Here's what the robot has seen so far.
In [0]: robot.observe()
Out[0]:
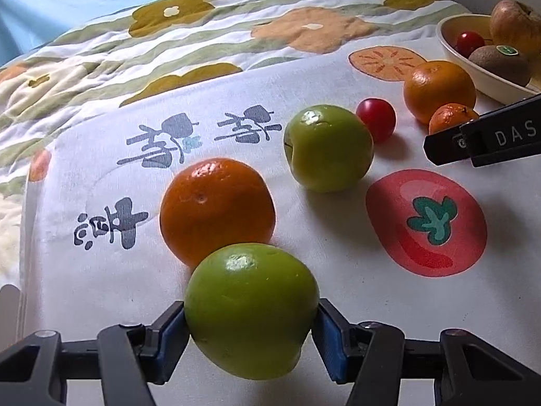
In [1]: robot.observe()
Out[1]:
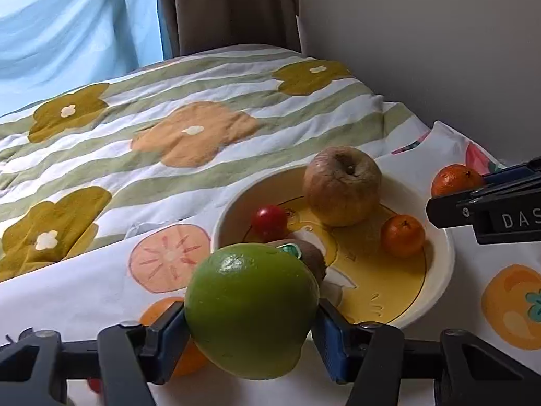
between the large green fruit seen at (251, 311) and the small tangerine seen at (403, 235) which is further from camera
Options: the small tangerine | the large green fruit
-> the small tangerine
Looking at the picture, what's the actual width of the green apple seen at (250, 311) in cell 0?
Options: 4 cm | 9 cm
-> 4 cm
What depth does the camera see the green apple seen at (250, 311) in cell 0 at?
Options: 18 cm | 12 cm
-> 12 cm
